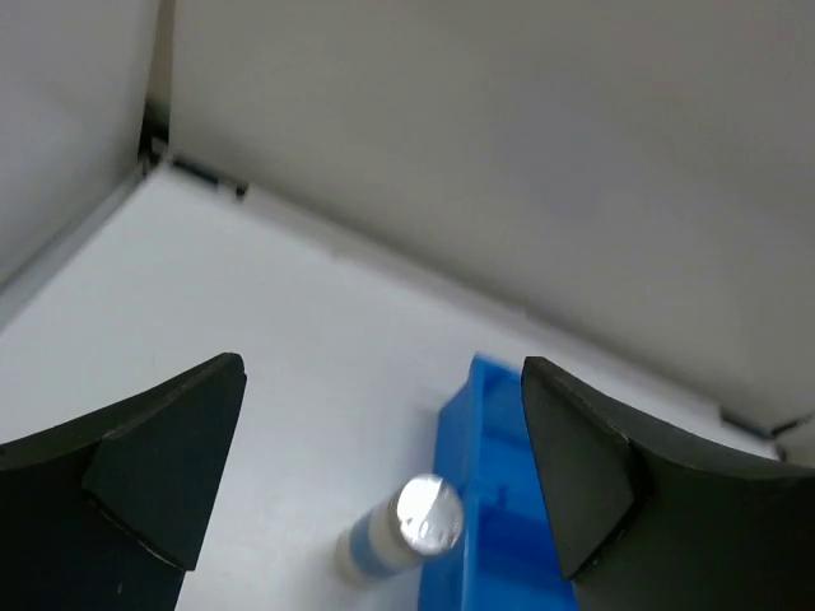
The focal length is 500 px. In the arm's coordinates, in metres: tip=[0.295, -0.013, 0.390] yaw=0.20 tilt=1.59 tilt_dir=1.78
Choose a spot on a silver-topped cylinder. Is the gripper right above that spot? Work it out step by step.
Silver-topped cylinder: at (417, 525)
Going straight down, the gripper lands at: (202, 597)
Error right in the picture ~ 0.129 m
Error up in the picture ~ 0.036 m
Picture right, in the arm's axes = (cos(yaw), sin(yaw)) = (cos(0.20), sin(0.20)) = (0.980, 0.199)
Picture up, in the arm's axes = (-sin(yaw), cos(yaw)) = (-0.199, 0.980)
Move = error right * picture right + error up * picture up = 0.129 * (0.980, 0.199) + 0.036 * (-0.199, 0.980) = (0.119, 0.061) m
Target = tip + move = (0.295, -0.013) + (0.119, 0.061) = (0.414, 0.048) m
Length of the move = sqrt(0.119**2 + 0.061**2) = 0.134 m
Lined up (within 0.02 m)? 0.134 >= 0.02, so no
